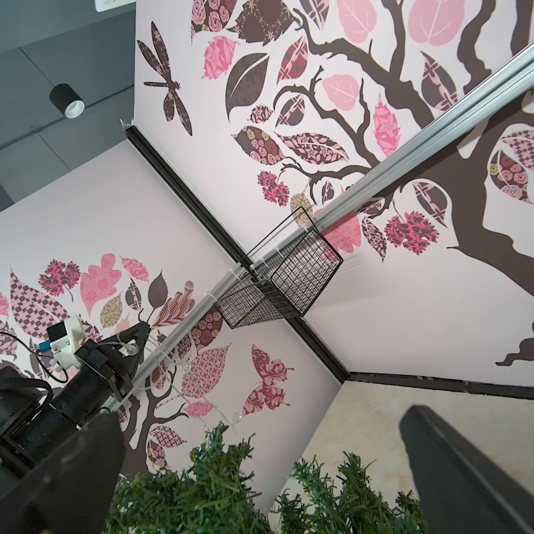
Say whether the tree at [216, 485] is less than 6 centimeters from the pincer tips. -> Nope.
